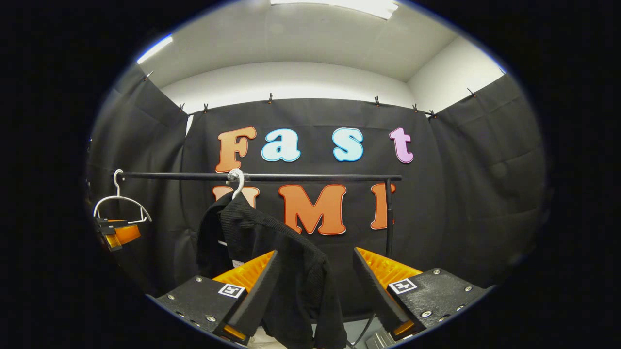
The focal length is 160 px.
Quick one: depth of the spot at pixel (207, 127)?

~933 mm

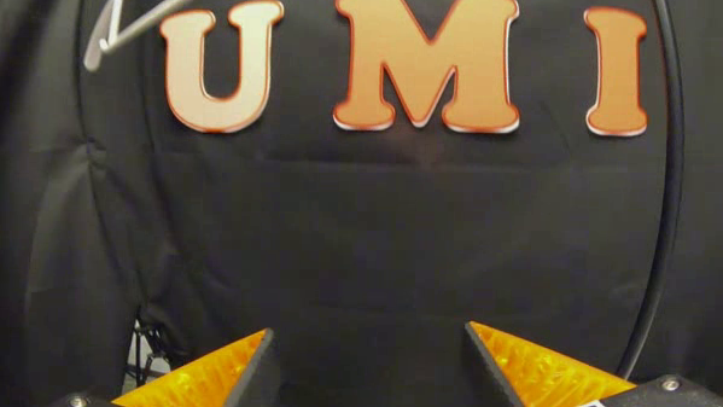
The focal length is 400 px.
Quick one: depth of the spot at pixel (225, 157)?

~814 mm

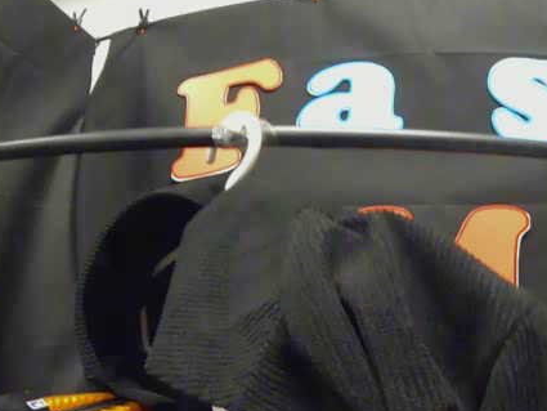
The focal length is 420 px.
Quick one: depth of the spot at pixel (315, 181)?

~868 mm

